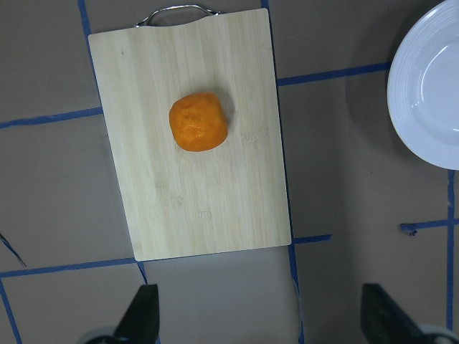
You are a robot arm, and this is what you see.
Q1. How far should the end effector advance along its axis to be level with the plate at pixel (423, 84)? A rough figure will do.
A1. Roughly 30 cm

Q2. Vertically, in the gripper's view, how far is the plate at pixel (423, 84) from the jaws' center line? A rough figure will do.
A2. 14 cm up

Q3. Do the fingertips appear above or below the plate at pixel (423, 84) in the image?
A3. Below

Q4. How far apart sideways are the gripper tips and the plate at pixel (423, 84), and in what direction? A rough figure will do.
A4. 24 cm right

